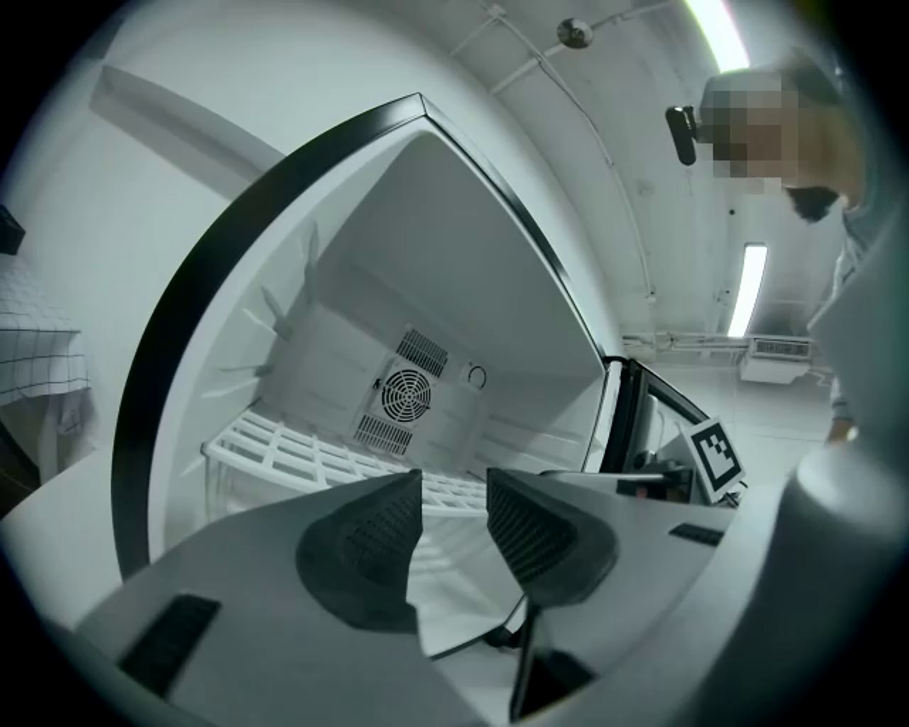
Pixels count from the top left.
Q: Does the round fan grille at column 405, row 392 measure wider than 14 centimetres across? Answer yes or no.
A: No.
